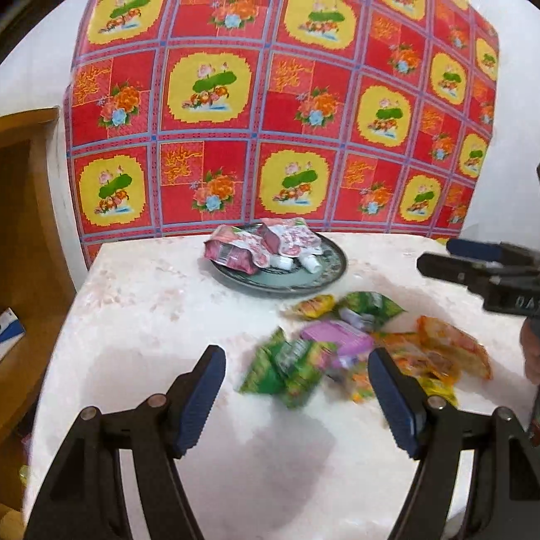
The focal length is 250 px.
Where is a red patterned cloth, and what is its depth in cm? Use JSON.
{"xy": [343, 115], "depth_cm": 34.0}
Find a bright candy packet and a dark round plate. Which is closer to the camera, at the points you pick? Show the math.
Bright candy packet: at (366, 312), depth ≈ 22.5 cm
Dark round plate: at (297, 280), depth ≈ 29.7 cm
Comparison: 22.5 < 29.7
Answer: bright candy packet
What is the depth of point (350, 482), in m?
0.125
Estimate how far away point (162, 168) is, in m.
0.306
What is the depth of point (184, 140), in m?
0.294
